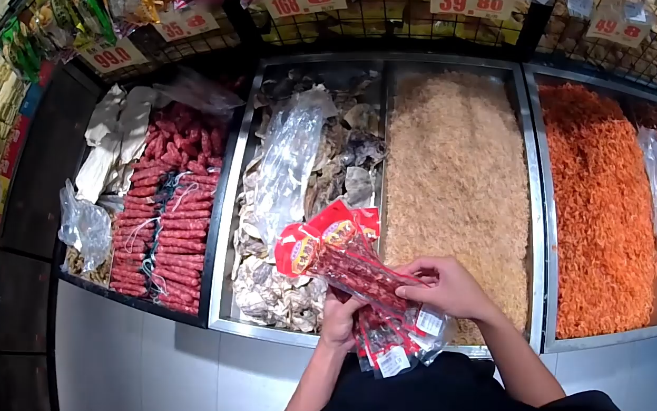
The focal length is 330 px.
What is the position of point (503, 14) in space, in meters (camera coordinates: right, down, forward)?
(0.441, -0.501, 0.643)

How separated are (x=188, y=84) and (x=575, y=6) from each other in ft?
3.493

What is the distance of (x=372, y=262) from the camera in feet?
1.527

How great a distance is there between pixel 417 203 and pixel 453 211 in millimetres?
88

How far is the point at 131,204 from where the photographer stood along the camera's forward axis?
2.875 feet

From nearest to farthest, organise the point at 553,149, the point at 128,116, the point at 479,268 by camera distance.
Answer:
the point at 479,268
the point at 553,149
the point at 128,116

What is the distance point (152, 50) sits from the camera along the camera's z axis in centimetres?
94.2

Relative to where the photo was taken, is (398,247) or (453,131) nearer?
(453,131)

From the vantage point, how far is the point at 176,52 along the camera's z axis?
0.961m

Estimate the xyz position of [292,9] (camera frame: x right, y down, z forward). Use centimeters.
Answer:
(-10.5, -52.3, 75.0)

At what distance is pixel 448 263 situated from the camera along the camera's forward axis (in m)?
0.421

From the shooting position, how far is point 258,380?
1.594m

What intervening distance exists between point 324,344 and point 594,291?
0.661 metres

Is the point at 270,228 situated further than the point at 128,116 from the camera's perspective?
No

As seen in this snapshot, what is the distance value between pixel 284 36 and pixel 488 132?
639 mm

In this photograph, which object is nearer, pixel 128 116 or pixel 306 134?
pixel 306 134

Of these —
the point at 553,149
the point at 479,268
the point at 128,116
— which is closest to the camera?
the point at 479,268

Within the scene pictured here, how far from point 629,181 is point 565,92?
32.9 centimetres

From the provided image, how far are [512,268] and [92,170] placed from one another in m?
1.359

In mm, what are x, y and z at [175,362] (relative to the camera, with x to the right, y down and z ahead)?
(-981, 973, 1702)

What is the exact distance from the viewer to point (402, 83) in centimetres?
86.9

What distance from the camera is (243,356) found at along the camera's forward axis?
1641mm

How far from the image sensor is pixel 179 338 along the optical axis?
1.697m
